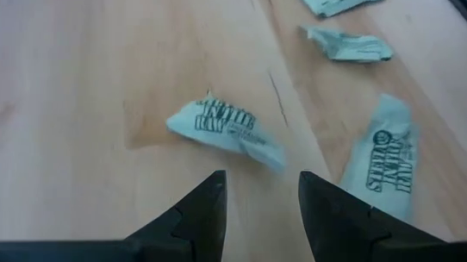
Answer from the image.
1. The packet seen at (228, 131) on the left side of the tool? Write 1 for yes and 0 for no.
1
